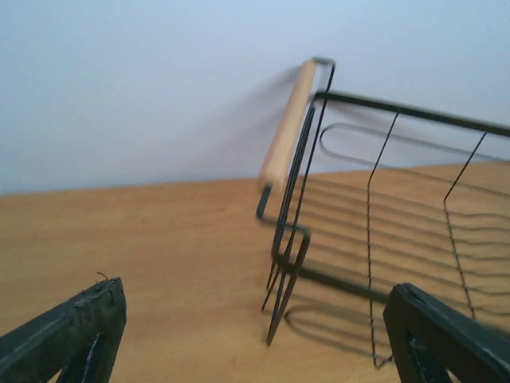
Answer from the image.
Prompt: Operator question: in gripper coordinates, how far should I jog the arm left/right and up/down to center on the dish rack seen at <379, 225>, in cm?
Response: You'd move 18.2 cm right and 17.7 cm down.

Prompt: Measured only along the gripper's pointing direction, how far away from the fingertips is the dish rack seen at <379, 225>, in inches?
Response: Roughly 12.7 in ahead of the tips.

